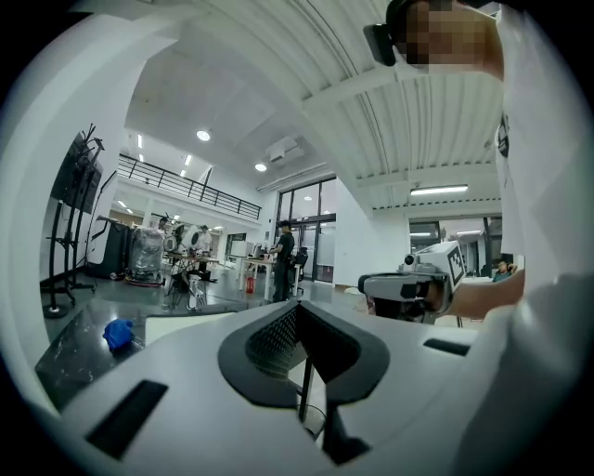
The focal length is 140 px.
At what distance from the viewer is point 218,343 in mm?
61

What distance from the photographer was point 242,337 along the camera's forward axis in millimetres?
65
